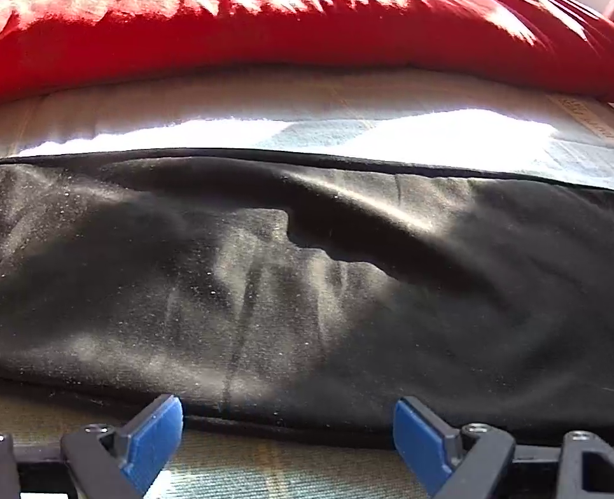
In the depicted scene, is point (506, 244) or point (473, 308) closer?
point (473, 308)

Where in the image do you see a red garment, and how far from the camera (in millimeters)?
[198, 21], 427 millimeters

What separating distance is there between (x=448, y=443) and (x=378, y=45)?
49.6 cm

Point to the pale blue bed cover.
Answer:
(293, 480)

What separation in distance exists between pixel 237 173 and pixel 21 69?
268mm

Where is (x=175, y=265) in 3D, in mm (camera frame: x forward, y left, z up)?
(254, 72, -8)

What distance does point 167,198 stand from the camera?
0.980 feet

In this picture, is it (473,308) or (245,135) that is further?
(245,135)

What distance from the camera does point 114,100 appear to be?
41.3cm

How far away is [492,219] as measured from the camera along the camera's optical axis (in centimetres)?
32.0

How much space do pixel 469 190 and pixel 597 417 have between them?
201 millimetres

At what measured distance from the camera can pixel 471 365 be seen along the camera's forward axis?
220 millimetres

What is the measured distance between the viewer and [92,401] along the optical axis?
18.1 centimetres

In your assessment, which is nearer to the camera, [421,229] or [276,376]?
[276,376]

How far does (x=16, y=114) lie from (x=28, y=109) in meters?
0.013

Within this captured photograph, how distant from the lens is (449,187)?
344 millimetres

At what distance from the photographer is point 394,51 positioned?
51.9 cm

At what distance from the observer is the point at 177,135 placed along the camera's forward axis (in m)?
0.369

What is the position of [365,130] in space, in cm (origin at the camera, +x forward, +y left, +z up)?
(41.1, -5.2, 10.6)
